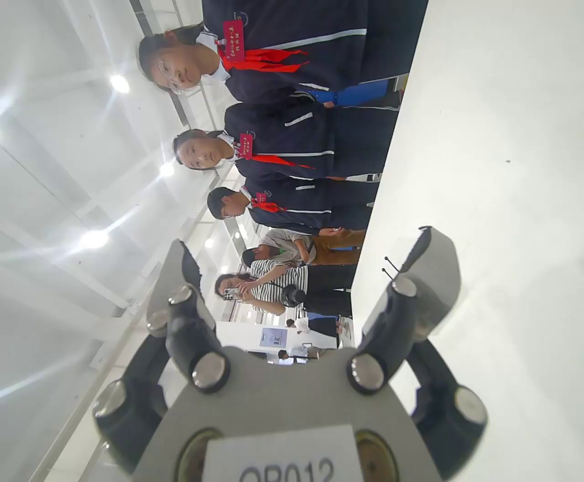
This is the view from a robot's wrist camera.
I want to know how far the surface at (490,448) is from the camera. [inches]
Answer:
7.6
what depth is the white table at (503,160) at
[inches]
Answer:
7.4
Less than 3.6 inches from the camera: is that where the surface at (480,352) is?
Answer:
no
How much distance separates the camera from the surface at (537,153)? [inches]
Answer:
6.2
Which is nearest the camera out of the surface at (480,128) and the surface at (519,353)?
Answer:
surface at (519,353)
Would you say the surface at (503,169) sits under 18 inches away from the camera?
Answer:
yes
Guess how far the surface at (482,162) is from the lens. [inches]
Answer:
8.3
